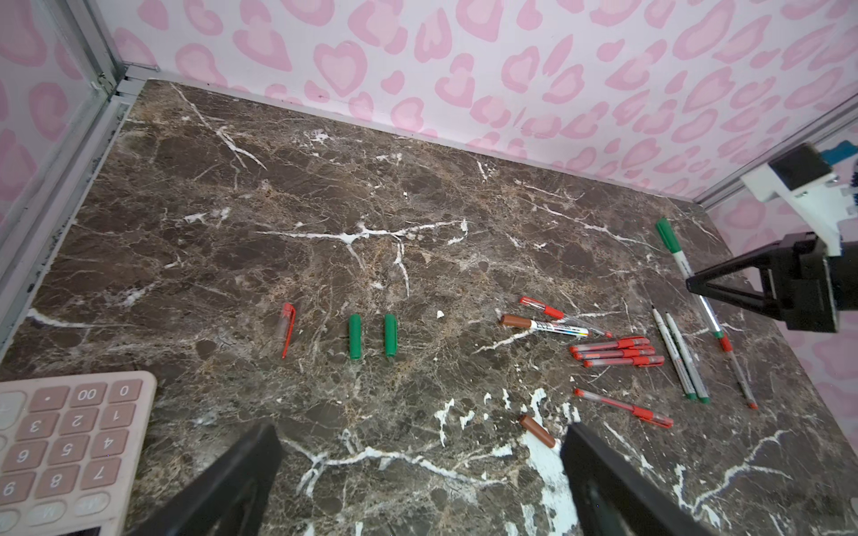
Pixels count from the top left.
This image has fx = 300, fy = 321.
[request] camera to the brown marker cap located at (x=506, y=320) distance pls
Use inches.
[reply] Roughly 15.0 inches.
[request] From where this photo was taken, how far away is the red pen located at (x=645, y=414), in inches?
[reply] Maybe 15.4 inches.
